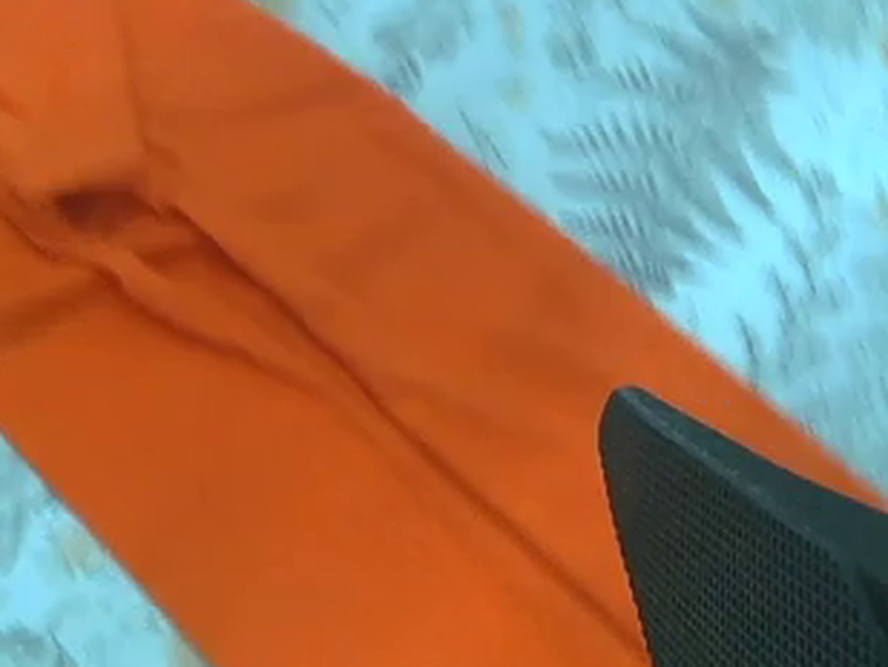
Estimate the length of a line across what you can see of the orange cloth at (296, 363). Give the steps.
Physical size ≈ 21.2 cm
Opposite edges: (116, 554), (475, 174)
Size in the image = √((475 - 116)² + (554 - 174)²) = 523 px
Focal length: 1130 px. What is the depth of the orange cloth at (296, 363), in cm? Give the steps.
Distance from the camera = focal length × physical size / size in the image = 1130 × 21.2 / 523 = 45.8 cm
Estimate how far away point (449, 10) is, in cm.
51.6
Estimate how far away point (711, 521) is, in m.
0.110
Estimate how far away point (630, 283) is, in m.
0.458
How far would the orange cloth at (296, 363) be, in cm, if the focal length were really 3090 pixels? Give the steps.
Distance from the camera = focal length × physical size / size in the image = 3090 × 21.2 / 523 = 125.3 cm
